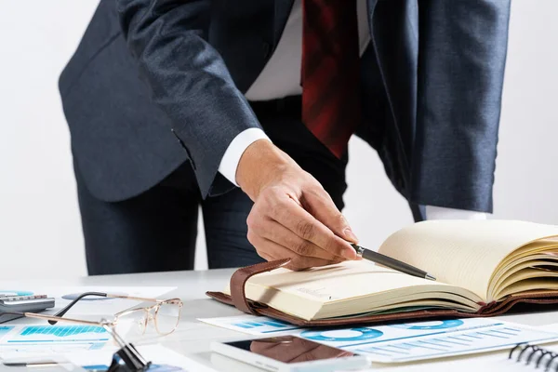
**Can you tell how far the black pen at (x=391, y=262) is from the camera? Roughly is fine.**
1.42m

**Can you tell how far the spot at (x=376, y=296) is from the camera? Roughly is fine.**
1.24m

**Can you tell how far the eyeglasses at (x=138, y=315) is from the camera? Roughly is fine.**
1.35m

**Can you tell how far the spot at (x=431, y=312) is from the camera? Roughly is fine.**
1.26m

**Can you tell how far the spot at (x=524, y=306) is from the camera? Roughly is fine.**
1.39m

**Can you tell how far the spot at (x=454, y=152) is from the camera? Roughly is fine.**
1.79m

